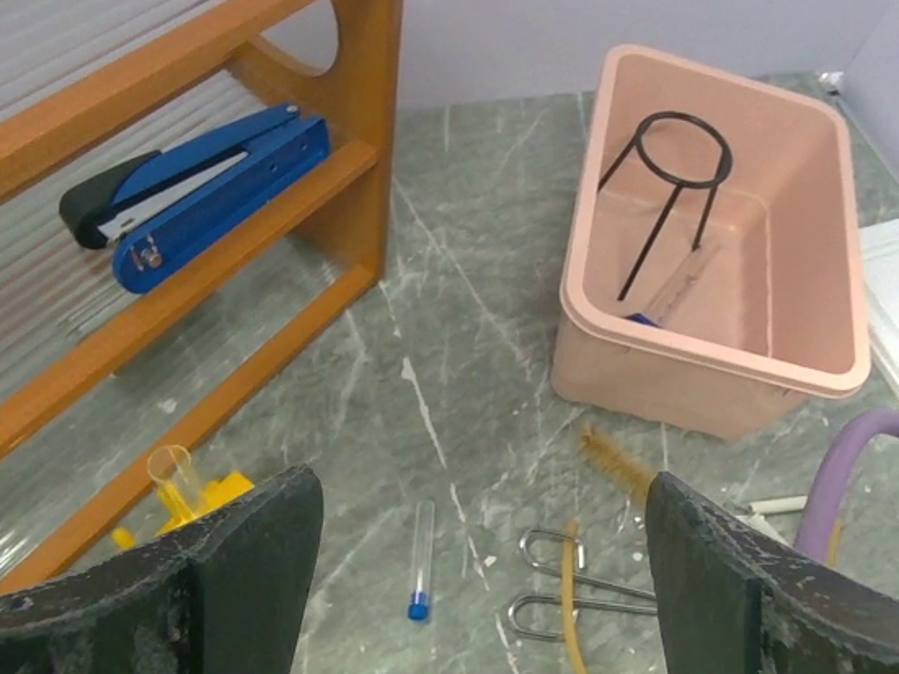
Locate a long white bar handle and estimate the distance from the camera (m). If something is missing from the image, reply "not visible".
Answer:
not visible
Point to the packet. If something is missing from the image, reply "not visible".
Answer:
not visible
